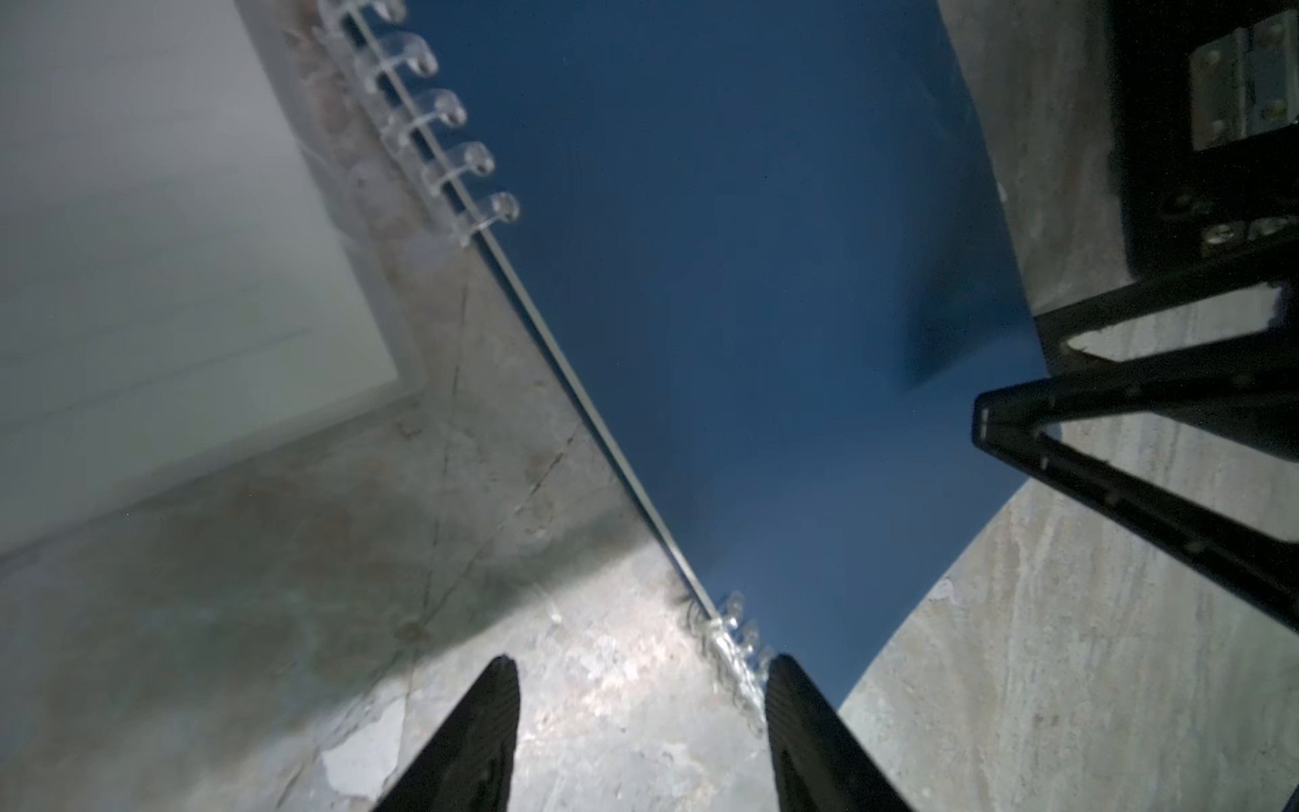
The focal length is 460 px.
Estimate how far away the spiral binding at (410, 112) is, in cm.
9.5
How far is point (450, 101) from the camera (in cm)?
9.7
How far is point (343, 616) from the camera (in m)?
0.100
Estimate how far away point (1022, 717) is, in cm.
19.4
